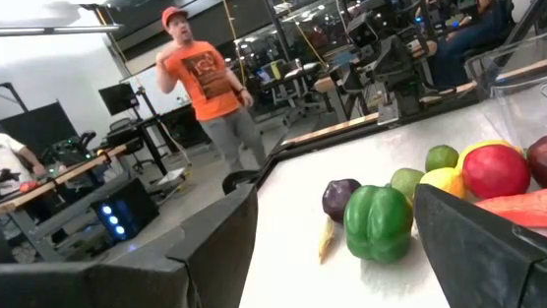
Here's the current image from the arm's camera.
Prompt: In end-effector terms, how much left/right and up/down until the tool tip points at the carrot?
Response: The sideways and vertical offset from the gripper's axis to the carrot is 20.8 centimeters right and 10.9 centimeters down.

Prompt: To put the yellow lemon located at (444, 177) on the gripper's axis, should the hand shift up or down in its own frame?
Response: For pointing at the yellow lemon located at (444, 177), the required vertical shift in gripper coordinates is down.

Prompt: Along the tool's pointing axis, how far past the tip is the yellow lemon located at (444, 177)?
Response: The along-axis distance from the fingertips to the yellow lemon located at (444, 177) works out to 24.5 centimeters.

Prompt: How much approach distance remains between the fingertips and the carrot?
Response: The carrot lies ahead of the gripper tips, along the gripper axis, by 17.0 centimeters.

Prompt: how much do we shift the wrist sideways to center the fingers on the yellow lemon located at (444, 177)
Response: Measured sideways from the fingers, the position of the yellow lemon located at (444, 177) is 15.3 centimeters right.

